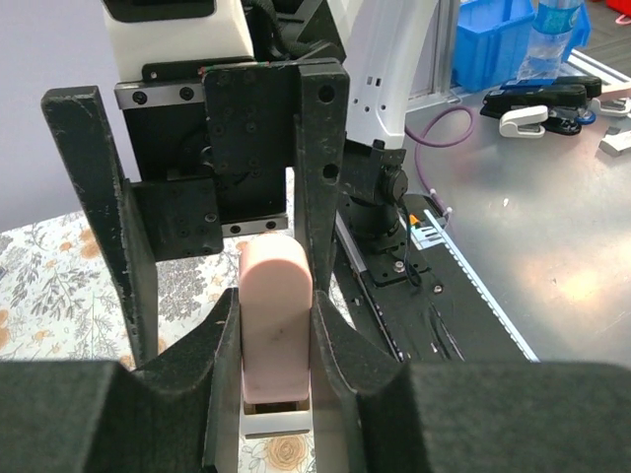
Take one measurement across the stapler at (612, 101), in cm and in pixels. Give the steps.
True span ≈ 5.0 cm
Edges: (611, 84), (614, 116)
Apparent span = √((614 − 611)² + (116 − 84)²) = 32 px
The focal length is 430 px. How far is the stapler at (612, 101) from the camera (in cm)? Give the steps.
Depth = focal length × true span ÷ apparent span = 430 × 5.0 ÷ 32 = 67.2 cm
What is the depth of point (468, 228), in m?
0.569
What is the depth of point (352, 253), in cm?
56.5
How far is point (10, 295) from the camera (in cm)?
63.0
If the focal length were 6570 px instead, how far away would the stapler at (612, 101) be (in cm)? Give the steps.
Depth = focal length × true span ÷ apparent span = 6570 × 5.0 ÷ 32 = 1026.6 cm
